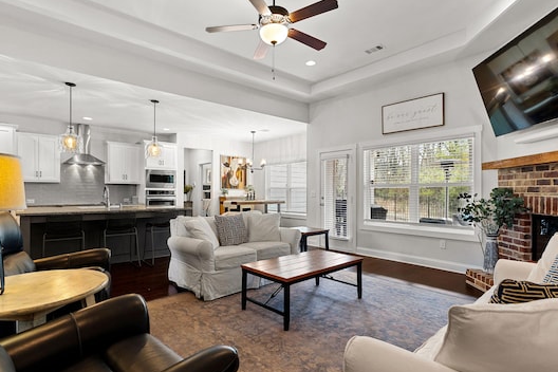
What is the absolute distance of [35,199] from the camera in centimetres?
606

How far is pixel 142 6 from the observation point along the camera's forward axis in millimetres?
3449

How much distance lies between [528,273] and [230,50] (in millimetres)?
4165

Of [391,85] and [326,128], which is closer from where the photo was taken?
[391,85]

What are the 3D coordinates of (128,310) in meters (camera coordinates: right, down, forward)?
(-0.72, 0.59, 1.46)

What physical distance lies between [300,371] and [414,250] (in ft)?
11.9

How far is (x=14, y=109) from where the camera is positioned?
5.53 m

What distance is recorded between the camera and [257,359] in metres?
2.09

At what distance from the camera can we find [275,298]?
3.24 m

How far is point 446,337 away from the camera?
37.2 inches

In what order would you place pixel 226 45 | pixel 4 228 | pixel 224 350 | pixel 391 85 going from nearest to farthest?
pixel 224 350
pixel 4 228
pixel 226 45
pixel 391 85

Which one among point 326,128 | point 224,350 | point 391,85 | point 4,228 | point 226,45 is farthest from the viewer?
point 326,128

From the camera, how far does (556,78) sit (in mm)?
2879

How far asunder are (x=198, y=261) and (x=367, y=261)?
2.91m

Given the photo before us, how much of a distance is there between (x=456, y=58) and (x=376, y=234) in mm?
2877

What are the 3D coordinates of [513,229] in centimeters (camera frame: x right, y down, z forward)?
(272, 52, 374)

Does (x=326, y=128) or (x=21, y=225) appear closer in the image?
(x=21, y=225)

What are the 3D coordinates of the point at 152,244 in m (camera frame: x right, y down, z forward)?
(-2.07, 0.96, 5.06)

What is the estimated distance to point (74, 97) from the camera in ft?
15.8

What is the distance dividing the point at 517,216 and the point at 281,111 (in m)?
4.01

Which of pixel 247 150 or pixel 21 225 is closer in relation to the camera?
pixel 21 225

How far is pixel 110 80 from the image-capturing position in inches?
158

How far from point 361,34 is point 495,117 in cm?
191
